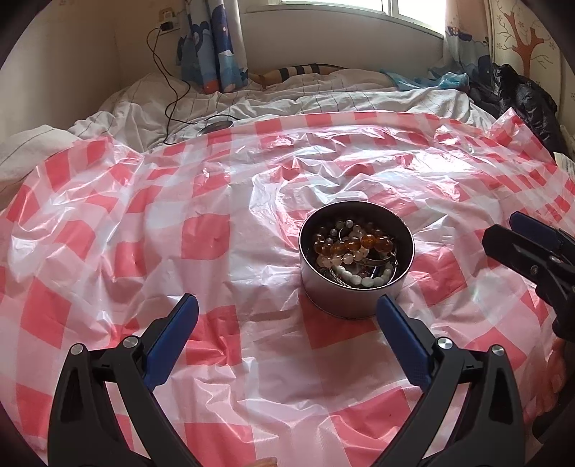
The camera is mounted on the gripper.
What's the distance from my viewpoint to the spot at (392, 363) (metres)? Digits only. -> 0.136
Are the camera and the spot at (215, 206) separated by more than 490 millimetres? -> nope
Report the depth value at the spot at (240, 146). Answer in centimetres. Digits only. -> 38.5
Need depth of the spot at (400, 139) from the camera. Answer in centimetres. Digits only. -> 41.0
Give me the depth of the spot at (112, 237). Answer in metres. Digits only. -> 0.235
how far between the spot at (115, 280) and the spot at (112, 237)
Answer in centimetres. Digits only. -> 7.4
